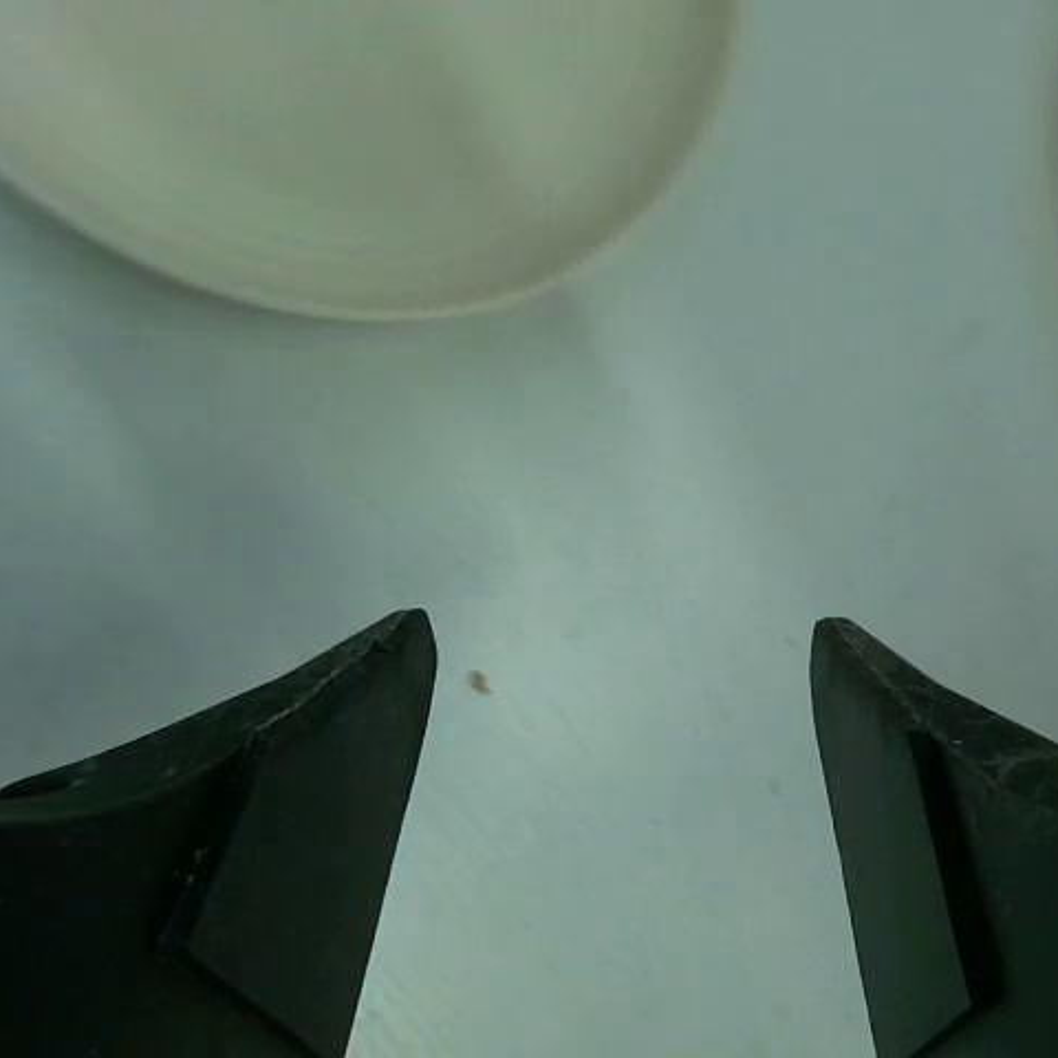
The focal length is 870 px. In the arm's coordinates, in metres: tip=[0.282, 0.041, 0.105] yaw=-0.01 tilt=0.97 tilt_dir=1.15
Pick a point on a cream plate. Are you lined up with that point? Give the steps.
Cream plate: pixel (373, 159)
Where the gripper would land, going straight down: (457, 592)
Offset right in the picture ≈ -0.022 m
Offset up in the picture ≈ 0.108 m
Picture right, in the arm's axes = (cos(yaw), sin(yaw)) = (cos(-0.01), sin(-0.01)) = (1.000, -0.010)
Picture up, in the arm's axes = (-sin(yaw), cos(yaw)) = (0.010, 1.000)
Move = offset right × picture right + offset up × picture up = -0.022 × (1.000, -0.010) + 0.108 × (0.010, 1.000) = (-0.021, 0.108) m
Goal = tip + move = (0.282, 0.041) + (-0.021, 0.108) = (0.261, 0.149) m
Distance to move = √((-0.021)² + 0.108²) = 0.110 m
Lined up (within 0.02 m)? 0.110 ≥ 0.02, so no
